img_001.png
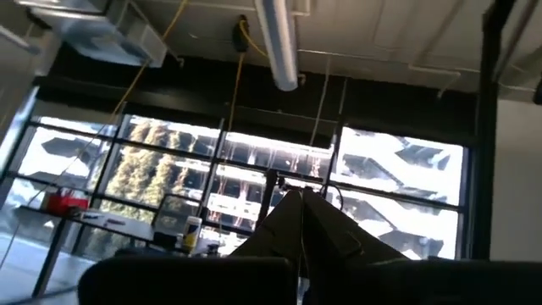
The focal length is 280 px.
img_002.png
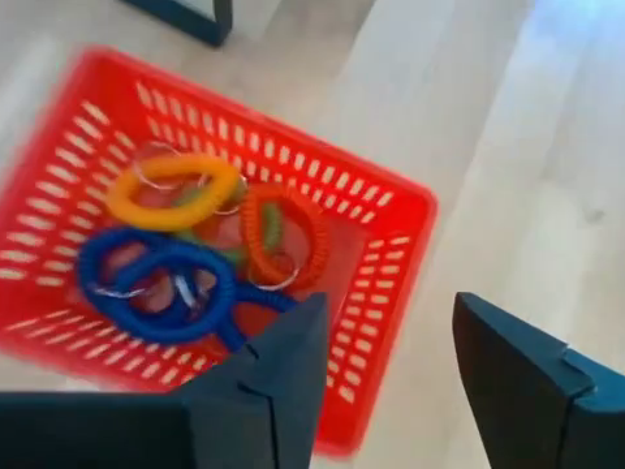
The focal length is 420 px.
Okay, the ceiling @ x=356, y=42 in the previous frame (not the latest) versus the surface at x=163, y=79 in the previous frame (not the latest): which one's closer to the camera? the ceiling @ x=356, y=42 in the previous frame (not the latest)
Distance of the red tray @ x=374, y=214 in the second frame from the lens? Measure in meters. 0.21 m
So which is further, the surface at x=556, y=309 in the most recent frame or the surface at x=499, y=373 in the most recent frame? the surface at x=556, y=309 in the most recent frame
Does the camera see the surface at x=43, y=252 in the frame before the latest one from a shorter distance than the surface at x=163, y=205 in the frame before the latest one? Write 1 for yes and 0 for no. 0
